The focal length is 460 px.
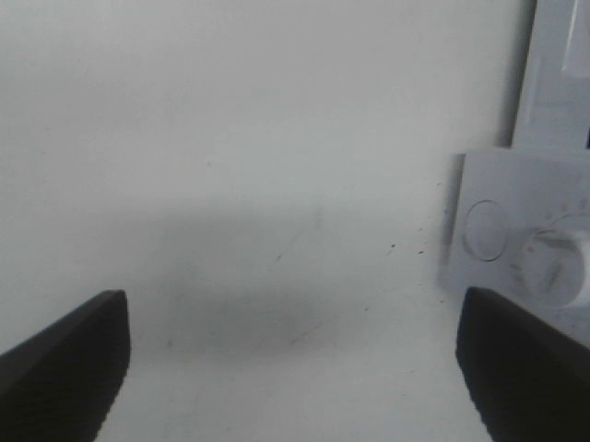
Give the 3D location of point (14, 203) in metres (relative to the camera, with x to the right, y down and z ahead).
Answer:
(-0.145, 0.000, 0.240)

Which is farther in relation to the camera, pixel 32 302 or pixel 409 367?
pixel 409 367

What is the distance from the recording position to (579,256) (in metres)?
0.20

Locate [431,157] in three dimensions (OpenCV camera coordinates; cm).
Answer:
(9.0, -3.0, 30.4)

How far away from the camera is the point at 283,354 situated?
0.30m

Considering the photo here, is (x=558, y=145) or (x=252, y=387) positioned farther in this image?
(x=252, y=387)

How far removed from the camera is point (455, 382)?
35.2 cm

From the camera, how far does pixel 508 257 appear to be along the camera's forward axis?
266 mm

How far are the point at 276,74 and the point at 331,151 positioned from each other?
0.06 metres

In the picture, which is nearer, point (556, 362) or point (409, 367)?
point (556, 362)

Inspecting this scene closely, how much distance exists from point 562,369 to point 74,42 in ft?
0.80

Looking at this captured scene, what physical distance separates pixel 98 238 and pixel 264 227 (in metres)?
0.09

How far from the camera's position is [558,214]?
0.763 feet

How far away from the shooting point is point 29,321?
0.830 feet

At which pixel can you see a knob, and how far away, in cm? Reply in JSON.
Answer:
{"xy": [556, 261], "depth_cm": 21.5}

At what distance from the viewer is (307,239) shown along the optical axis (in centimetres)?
29.0

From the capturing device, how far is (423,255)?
1.046 ft

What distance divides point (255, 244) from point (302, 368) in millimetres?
94

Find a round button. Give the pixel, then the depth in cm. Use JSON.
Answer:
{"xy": [486, 227], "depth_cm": 28.4}
